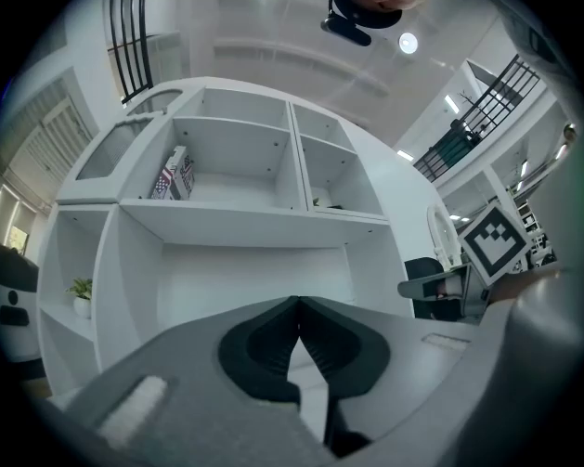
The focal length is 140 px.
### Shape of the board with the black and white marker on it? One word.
Square

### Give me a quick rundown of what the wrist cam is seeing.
A fisheye view of a white shelving unit with several open compartments, mostly empty apart from a few items such as a small potted plant. Dark gripper fingers are in the foreground, and a black and white marker board shows on the right. The surroundings look like a bright indoor space with black railings.

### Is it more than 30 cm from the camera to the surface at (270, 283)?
Yes

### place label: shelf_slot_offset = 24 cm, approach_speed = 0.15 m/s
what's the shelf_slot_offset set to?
24 cm

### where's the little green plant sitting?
It's in a white pot on a shelf at the left side of the white unit.

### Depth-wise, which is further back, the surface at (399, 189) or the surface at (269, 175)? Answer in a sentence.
The surface at (399, 189) is further.

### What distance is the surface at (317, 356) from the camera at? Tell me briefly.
About 8.3 cm.

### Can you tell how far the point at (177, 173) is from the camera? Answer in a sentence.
The camera is 32.4 cm from the point at (177, 173).

